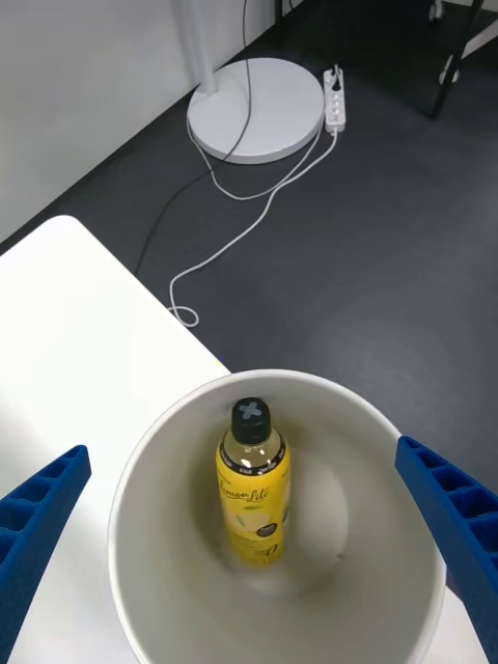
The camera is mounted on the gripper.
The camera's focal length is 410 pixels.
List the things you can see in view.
A yellow bottle with a black cap, a round whitish container, a white table, a white power strip, cables, a round white stand base and blue gripper fingers.
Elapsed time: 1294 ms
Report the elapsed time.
1294 ms
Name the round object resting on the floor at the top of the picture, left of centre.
A white round stand base
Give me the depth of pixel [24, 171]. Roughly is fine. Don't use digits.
one hundred forty-nine centimetres
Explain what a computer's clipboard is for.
It temporarily holds copied or cut data so that it can be pasted elsewhere.
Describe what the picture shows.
A yellow bottle with a black cap stands inside a round whitish container by a white table, with blue gripper fingers on either side and a dark floor with cables beyond.
